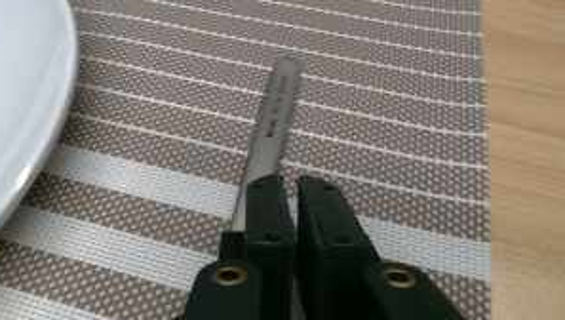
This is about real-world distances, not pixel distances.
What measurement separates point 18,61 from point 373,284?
0.132m

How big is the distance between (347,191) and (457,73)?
0.067 meters

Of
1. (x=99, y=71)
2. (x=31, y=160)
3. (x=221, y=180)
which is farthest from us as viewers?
(x=99, y=71)

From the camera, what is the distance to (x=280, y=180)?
0.099m

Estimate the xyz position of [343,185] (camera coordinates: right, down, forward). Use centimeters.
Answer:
(1.8, 0.8, 12.4)

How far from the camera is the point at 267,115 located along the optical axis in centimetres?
13.5

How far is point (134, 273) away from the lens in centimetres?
10.4

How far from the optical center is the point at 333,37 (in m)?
0.162

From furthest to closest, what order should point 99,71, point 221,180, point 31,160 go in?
point 99,71 > point 221,180 > point 31,160

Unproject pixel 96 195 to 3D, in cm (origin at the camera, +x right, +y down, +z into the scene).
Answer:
(-5.4, 1.0, 11.6)

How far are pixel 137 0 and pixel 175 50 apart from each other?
1.38 inches

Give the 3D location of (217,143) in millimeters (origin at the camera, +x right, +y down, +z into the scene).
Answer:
(-21, -5, 130)

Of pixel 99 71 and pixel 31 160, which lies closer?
pixel 31 160

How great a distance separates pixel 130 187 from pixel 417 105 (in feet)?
0.321

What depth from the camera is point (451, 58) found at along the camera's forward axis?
0.159 metres

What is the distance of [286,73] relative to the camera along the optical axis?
14.7 cm

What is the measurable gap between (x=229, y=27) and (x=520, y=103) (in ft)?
0.354

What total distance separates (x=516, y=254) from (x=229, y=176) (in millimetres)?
83

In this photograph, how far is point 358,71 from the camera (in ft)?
0.499

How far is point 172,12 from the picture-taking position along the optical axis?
16.5 cm

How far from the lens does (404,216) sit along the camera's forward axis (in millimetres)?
119

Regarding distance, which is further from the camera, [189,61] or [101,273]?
[189,61]

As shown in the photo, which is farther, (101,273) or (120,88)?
(120,88)
